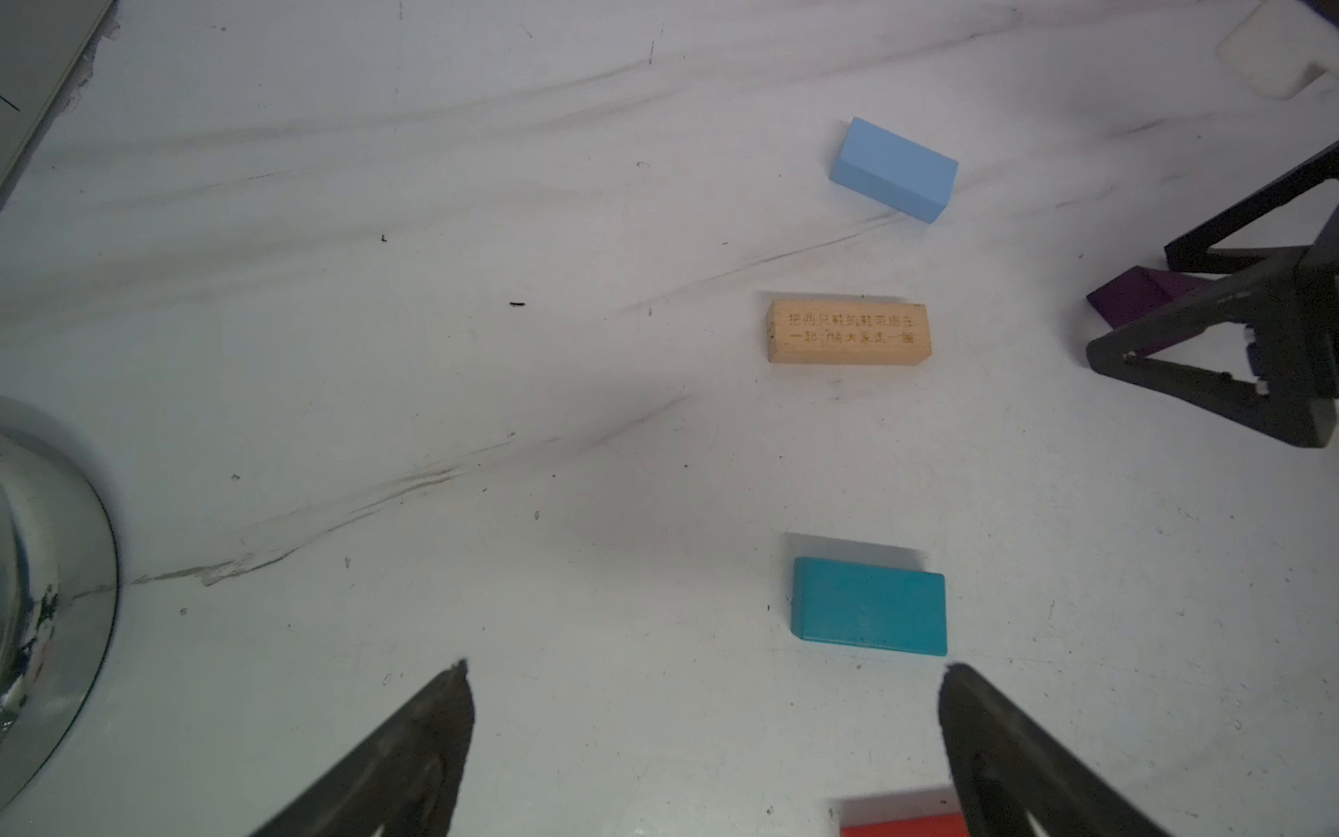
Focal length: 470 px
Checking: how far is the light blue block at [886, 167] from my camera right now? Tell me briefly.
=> The light blue block at [886, 167] lies at roughly 23.8 cm from the camera.
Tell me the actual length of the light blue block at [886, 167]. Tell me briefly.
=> At full length, the light blue block at [886, 167] measures close to 5.9 cm.
